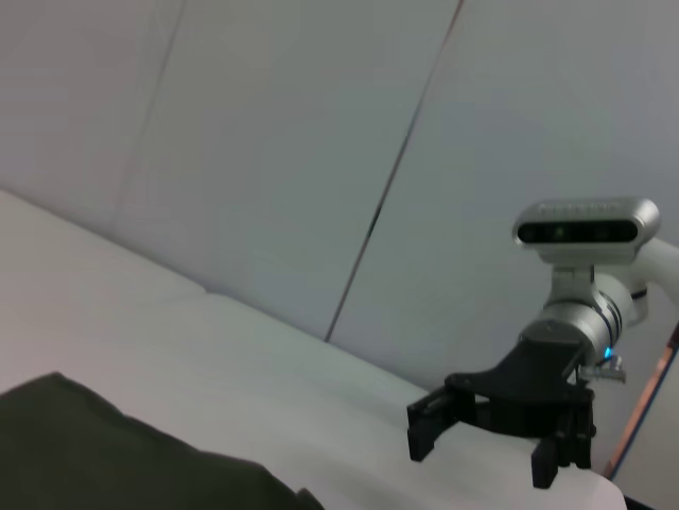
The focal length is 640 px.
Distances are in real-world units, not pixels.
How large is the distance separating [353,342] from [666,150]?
1.508 ft

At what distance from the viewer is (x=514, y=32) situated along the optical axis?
0.819 m

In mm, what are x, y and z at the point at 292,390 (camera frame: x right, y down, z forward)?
(-43, 139, 686)

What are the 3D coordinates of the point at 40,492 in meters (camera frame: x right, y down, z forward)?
(-0.173, 0.139, 0.388)

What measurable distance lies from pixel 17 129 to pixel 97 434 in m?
0.739

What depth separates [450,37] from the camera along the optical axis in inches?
33.17

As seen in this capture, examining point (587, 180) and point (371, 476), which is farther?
point (587, 180)

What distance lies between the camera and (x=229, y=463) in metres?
0.486

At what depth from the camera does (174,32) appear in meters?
0.954

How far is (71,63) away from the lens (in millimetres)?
1006

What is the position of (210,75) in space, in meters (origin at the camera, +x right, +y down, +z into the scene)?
(-0.177, -0.266, 0.942)

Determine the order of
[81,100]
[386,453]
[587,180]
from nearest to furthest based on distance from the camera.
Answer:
1. [386,453]
2. [587,180]
3. [81,100]

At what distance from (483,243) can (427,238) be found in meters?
0.073

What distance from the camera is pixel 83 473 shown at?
420mm

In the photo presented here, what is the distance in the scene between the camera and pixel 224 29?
932 millimetres

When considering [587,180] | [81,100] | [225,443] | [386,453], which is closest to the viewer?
[225,443]

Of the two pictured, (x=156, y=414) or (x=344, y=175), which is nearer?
(x=156, y=414)

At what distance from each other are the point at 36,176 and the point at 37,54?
0.190 meters

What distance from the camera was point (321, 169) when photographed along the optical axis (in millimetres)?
902

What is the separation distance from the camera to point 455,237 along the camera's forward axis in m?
0.854

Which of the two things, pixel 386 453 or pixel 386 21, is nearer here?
pixel 386 453

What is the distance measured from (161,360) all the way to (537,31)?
595 mm

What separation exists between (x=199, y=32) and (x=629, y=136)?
59.9 centimetres
